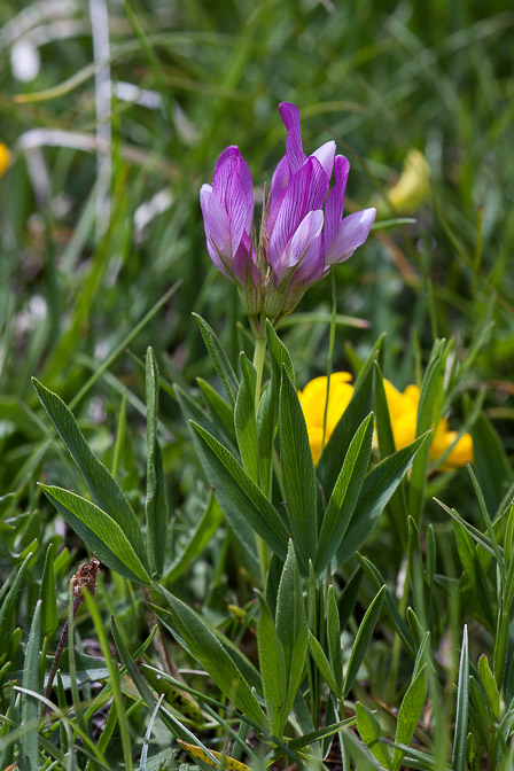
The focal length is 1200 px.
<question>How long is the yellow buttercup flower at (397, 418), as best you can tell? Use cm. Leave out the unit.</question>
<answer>3.7</answer>
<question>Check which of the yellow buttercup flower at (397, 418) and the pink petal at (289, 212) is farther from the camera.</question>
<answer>yellow buttercup flower</answer>
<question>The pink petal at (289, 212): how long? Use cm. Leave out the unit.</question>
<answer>1.8</answer>
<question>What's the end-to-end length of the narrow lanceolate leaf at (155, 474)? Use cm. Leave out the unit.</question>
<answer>4.1</answer>
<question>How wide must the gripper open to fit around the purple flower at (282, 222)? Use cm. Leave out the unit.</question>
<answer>2.7</answer>
